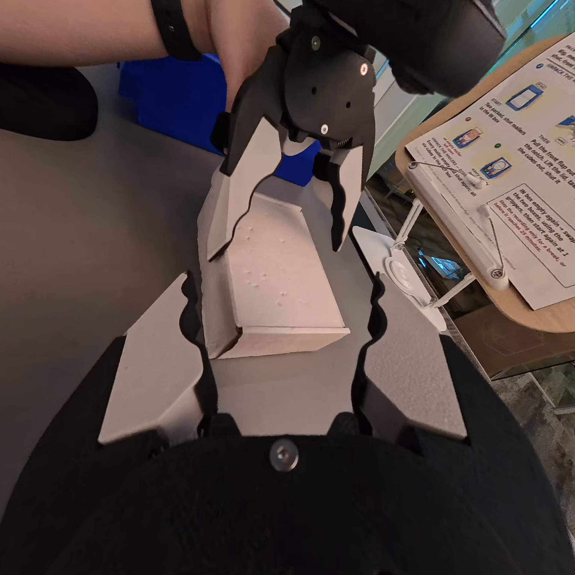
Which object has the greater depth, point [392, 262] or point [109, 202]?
Point [392, 262].

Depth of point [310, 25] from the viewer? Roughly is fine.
5 inches.

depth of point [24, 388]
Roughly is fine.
5 inches.

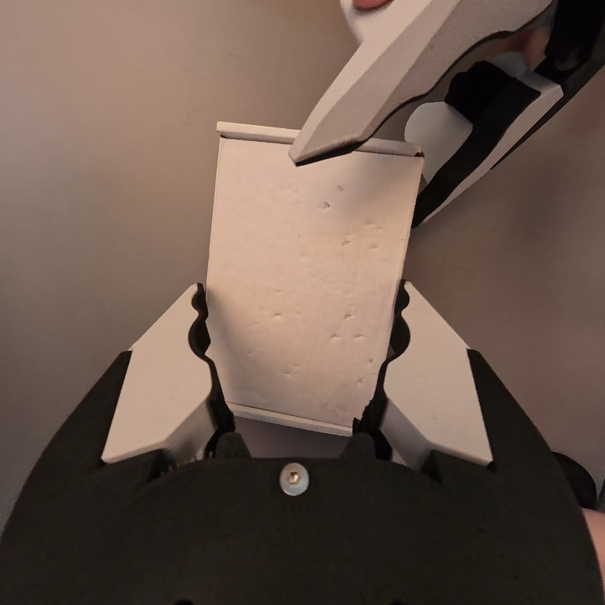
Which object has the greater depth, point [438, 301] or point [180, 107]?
Point [438, 301].

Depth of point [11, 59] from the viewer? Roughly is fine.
6 inches.

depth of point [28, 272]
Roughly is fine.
7 inches.

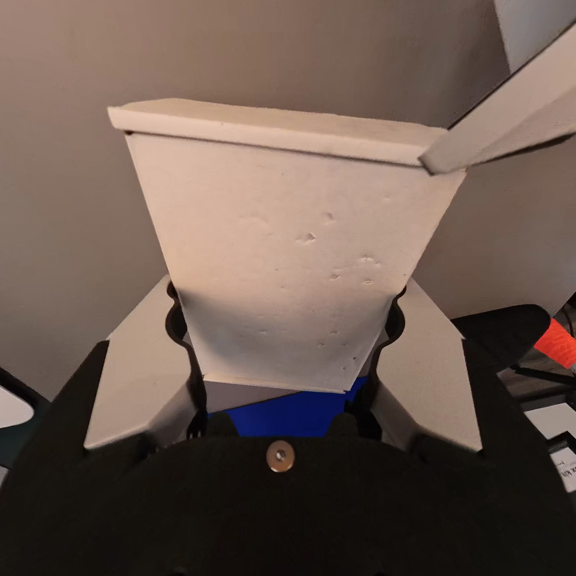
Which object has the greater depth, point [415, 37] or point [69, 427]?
Point [415, 37].

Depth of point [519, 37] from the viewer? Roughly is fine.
4 inches.

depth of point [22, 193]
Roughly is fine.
5 inches.

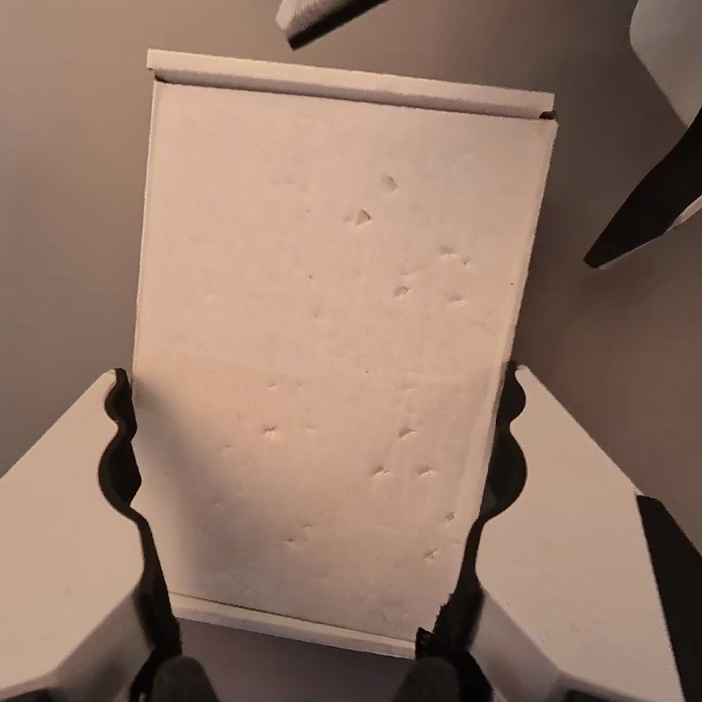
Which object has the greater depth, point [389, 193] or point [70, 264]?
Point [70, 264].

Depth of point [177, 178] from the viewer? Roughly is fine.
5 inches.

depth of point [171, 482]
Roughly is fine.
5 inches.

